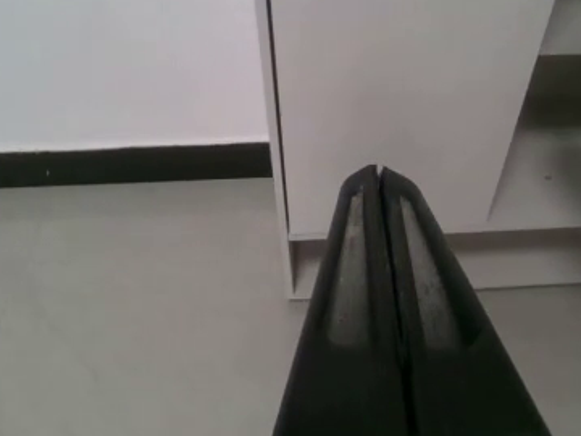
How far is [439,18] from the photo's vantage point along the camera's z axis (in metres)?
0.44

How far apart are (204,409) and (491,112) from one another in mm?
481

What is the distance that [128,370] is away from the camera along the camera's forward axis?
692 mm

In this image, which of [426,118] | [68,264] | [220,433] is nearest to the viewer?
[426,118]

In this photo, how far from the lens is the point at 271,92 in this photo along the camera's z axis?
48.2 centimetres

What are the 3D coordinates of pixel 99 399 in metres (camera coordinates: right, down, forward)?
(-0.235, 0.225, 0.670)

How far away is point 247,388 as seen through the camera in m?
0.67

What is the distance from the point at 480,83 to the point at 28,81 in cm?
62.2

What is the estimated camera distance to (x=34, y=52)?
2.424 ft

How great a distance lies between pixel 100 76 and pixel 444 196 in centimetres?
50.9

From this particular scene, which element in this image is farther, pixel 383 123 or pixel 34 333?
pixel 34 333

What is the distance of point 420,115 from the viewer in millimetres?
512

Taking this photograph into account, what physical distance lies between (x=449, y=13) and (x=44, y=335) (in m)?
0.64

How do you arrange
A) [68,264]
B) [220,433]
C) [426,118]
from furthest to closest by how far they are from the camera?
[68,264]
[220,433]
[426,118]

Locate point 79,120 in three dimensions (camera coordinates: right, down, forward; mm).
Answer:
(-315, -148, 812)

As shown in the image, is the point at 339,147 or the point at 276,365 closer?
the point at 339,147

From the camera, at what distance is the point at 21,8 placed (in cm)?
69.8

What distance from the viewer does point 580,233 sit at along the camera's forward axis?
78.4 cm

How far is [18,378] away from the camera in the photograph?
0.69 metres

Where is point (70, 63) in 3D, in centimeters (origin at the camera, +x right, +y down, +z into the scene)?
(-30.5, -21.5, 74.9)

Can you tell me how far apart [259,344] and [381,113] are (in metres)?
0.36

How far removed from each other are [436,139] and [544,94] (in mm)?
367

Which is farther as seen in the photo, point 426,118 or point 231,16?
point 231,16
